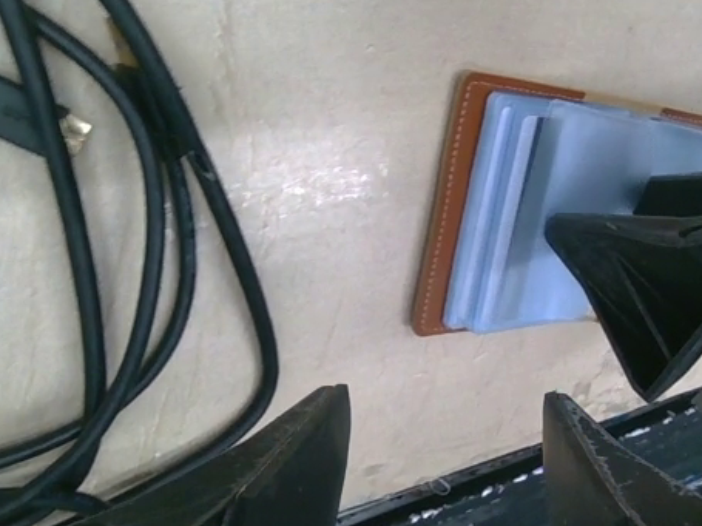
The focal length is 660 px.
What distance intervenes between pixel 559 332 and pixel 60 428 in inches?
8.09

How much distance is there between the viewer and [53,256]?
21.2 centimetres

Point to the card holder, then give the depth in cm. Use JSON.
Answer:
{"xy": [509, 210], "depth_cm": 25.1}

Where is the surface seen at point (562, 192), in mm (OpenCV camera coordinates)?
(84, -29, 256)

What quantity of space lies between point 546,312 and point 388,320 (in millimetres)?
72

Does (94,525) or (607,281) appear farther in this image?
(607,281)

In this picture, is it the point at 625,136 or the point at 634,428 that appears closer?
the point at 625,136

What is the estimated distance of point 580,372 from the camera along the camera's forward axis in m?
0.323

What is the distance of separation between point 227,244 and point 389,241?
0.064 meters

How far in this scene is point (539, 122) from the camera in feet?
0.783

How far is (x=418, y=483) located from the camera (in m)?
0.309

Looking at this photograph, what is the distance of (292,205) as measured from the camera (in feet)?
0.762

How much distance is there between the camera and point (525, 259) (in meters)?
0.263

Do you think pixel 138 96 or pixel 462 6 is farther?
pixel 462 6

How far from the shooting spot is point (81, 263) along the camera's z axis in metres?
0.202

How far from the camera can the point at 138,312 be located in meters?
0.208

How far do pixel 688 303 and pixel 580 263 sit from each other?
0.050 metres

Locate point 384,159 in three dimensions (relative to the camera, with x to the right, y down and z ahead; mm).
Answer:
(13, -36, 238)
